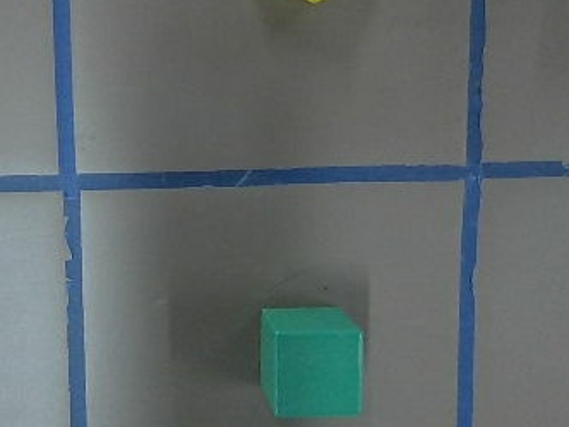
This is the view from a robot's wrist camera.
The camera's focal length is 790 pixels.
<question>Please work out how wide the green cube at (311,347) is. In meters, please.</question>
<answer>Roughly 0.057 meters.</answer>
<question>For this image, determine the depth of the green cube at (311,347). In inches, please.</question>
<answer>Its depth is about 17.1 inches.</answer>
